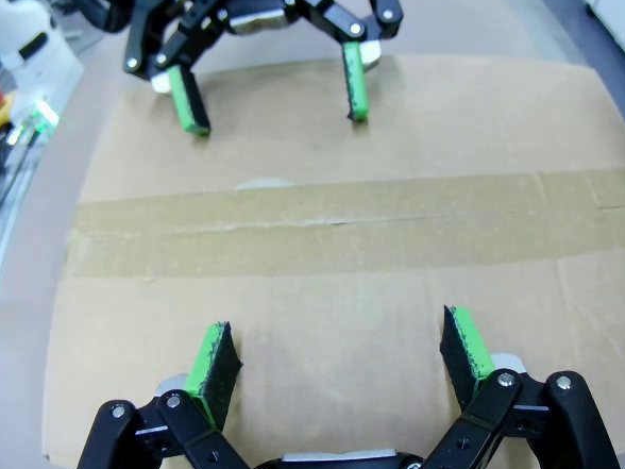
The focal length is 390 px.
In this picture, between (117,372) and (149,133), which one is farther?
(149,133)

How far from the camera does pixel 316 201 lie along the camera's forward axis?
0.592 feet

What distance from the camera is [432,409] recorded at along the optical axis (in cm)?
13.0

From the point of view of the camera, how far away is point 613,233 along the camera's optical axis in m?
0.154

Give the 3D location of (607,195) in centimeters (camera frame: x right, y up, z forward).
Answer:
(15.8, 2.1, 16.4)

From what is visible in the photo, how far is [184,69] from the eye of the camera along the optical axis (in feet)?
0.630

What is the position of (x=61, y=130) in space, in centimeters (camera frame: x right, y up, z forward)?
(-31.7, 13.1, 40.4)

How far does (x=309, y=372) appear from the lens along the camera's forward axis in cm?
14.4

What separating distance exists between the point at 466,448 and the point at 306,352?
0.278 ft

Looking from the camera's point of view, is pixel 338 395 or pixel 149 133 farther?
pixel 149 133

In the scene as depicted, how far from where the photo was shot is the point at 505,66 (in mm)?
214

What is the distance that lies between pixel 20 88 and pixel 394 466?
72.5 cm

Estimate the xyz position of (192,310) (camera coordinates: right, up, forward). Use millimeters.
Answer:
(-52, -33, 161)

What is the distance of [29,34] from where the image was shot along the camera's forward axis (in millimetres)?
405

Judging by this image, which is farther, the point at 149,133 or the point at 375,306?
the point at 149,133

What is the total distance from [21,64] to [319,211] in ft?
1.862

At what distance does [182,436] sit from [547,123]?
229 mm

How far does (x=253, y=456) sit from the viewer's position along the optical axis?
13.0 cm

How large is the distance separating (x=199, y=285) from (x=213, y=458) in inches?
3.92

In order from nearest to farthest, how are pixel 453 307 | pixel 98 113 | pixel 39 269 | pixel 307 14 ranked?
1. pixel 453 307
2. pixel 307 14
3. pixel 39 269
4. pixel 98 113

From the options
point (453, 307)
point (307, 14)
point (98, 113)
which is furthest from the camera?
point (98, 113)

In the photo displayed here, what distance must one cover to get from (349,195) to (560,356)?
12.0 centimetres

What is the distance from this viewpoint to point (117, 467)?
0.074 m
